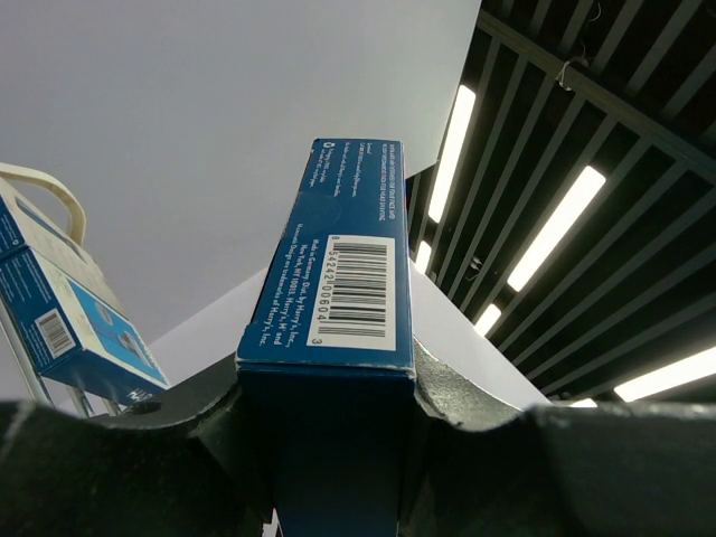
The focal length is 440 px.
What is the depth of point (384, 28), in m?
0.788
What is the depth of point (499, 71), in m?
2.261
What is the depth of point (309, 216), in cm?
12.1
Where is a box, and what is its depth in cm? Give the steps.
Position in the image: (324, 355)
Edges: (242, 337), (411, 337)
Span in the image = 411 - 242 = 169 px
Real span ≈ 3.3 cm
Depth = focal length · real span / span in the image = 440 · 3.3 / 169 = 8.6 cm
